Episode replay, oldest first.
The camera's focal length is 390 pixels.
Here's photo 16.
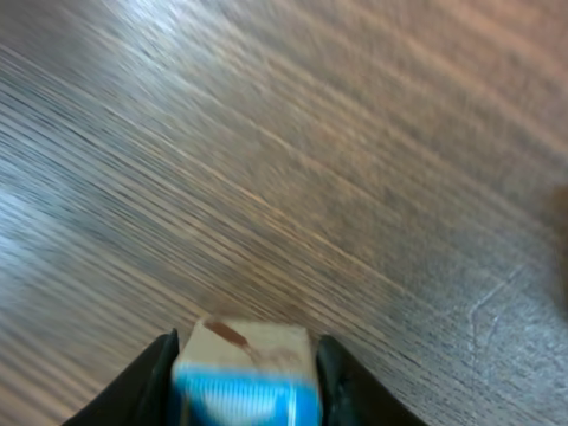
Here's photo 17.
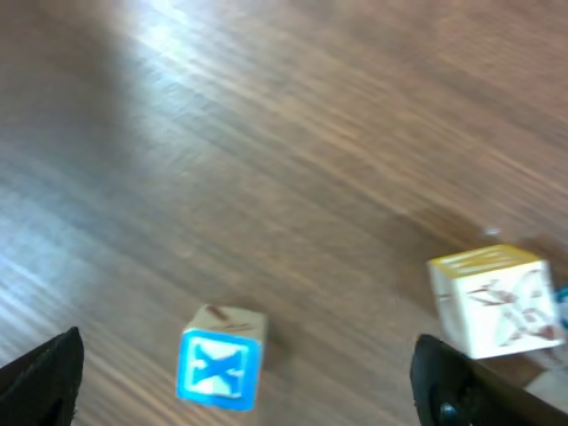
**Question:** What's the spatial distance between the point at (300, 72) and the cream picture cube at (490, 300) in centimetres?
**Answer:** 11.1

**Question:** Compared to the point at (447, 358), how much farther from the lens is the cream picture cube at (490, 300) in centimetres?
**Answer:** 5.4

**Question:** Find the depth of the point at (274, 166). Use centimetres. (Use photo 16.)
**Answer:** 9.3

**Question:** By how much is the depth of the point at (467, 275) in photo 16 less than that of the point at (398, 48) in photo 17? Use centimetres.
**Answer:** 5.9

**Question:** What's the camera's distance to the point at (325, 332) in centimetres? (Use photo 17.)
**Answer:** 17.2

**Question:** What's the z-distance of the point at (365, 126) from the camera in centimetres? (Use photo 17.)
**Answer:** 16.2

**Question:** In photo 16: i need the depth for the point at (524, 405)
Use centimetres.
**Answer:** 10.6

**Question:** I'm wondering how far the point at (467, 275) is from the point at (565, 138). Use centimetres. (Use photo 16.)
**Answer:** 3.7

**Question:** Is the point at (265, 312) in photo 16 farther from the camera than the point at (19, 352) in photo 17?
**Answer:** No

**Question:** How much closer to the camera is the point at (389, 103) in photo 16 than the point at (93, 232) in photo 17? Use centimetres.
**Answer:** 8.4

